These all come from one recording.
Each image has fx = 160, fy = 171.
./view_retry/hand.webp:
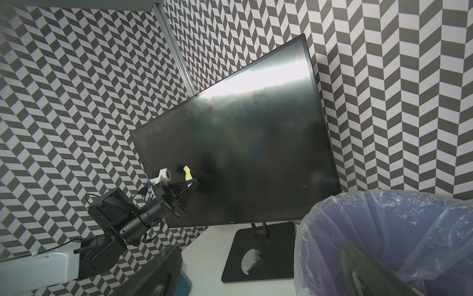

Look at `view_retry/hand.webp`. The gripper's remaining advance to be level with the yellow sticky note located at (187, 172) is 352 mm.
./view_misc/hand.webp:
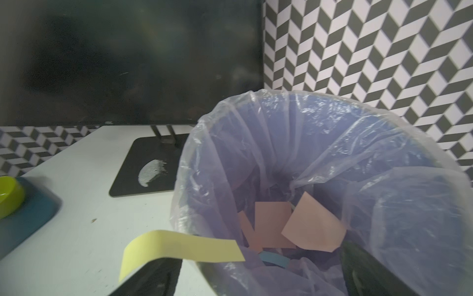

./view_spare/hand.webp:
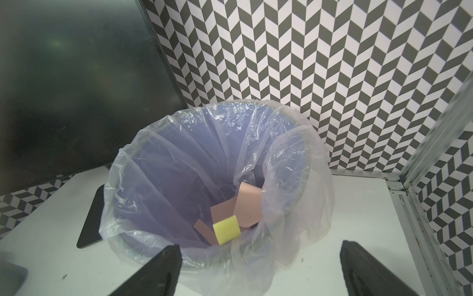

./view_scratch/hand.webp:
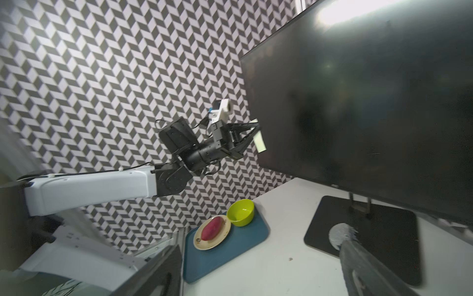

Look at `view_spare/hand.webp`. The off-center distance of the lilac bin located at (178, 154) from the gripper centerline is 122 mm left.
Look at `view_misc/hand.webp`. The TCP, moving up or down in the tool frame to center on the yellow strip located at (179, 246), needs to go 6 mm up.
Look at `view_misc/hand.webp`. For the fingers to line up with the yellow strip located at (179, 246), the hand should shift 41 mm left.
